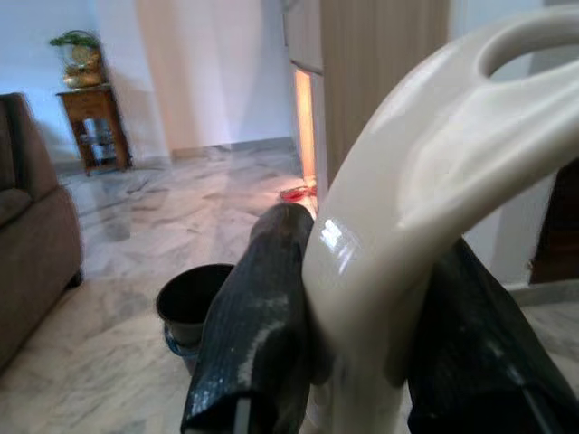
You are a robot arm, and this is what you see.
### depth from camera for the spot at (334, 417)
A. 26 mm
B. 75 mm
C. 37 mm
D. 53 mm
B

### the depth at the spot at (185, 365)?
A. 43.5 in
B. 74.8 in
A

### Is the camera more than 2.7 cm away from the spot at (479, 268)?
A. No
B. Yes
B

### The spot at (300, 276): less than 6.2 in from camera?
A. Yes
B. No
A

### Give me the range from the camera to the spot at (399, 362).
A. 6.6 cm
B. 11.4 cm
A

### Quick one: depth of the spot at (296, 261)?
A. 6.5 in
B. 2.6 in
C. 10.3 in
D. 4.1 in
B

